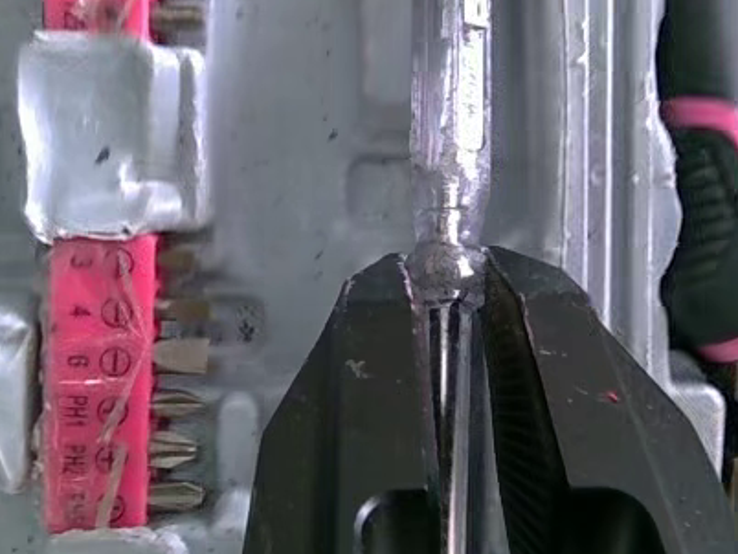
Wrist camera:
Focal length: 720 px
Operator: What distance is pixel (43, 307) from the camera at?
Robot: 11.6 cm, roughly.
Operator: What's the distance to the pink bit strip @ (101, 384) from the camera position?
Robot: The pink bit strip @ (101, 384) sits about 11.6 cm away.
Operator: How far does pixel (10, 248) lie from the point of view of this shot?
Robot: Its depth is about 12.1 cm.
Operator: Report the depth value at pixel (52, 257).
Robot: 11.3 cm.
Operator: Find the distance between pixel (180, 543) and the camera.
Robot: I'd say 11.9 cm.
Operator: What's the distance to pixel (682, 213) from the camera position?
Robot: Pixel (682, 213) sits about 11.7 cm away.
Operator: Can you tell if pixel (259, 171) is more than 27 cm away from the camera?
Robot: No
